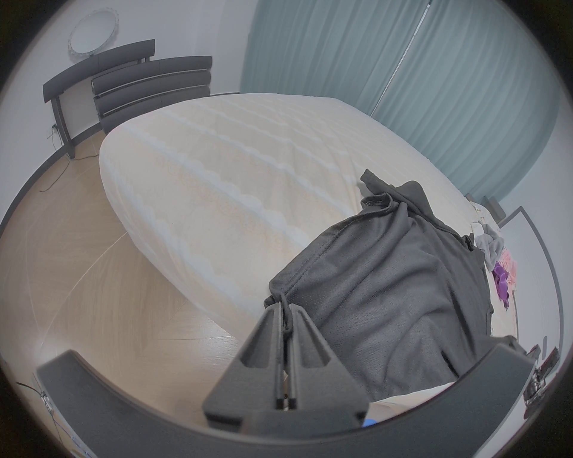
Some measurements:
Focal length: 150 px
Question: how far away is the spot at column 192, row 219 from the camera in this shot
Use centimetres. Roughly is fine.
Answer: Its depth is about 13cm.

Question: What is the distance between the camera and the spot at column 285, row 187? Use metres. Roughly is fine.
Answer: Depth: 0.18m.

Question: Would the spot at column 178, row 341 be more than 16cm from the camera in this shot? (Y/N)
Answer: Y.

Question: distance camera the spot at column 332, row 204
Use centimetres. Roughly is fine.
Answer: Somewhere near 18cm.

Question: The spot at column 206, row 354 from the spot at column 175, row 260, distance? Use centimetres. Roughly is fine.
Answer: 43cm or so.

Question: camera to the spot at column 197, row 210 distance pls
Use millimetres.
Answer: 134mm or so.

